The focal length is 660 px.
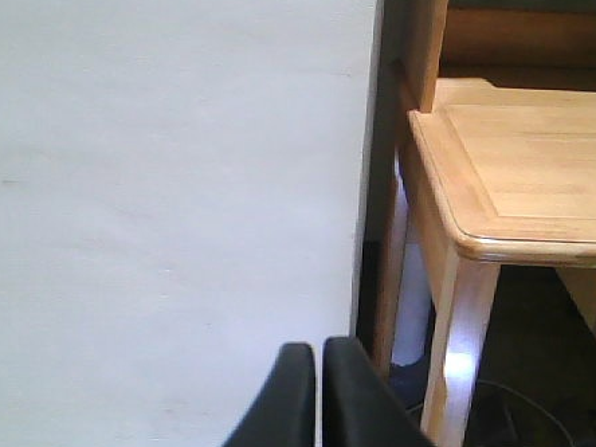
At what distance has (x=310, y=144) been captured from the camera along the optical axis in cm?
82.3

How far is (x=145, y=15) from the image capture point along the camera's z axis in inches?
27.69

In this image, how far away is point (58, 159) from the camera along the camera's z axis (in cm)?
83.5

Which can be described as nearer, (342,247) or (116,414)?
(342,247)

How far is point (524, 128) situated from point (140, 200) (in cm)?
48.2

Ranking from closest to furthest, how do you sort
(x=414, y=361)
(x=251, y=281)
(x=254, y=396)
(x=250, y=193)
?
1. (x=250, y=193)
2. (x=251, y=281)
3. (x=254, y=396)
4. (x=414, y=361)

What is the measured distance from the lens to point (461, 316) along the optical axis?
612 millimetres

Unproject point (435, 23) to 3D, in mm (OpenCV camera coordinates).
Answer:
(157, -228, 755)

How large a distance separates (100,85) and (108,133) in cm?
6.0

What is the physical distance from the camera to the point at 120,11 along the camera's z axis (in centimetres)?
69.0

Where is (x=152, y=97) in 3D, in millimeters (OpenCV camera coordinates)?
(-173, -150, 797)

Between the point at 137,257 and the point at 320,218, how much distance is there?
25.2 centimetres

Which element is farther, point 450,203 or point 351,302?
point 351,302

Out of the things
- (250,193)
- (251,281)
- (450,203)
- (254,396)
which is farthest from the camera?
(254,396)

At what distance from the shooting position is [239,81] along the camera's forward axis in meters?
0.79

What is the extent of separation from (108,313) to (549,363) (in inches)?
40.18

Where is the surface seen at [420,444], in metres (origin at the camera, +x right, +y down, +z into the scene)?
(0.015, 0.028, 0.083)

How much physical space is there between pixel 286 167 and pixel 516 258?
36.0cm

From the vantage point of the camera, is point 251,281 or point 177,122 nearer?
point 177,122

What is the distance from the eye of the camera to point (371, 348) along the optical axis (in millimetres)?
1216

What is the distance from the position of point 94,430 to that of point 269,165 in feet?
1.75

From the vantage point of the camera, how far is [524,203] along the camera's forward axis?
610 millimetres

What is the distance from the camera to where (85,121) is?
0.81 m
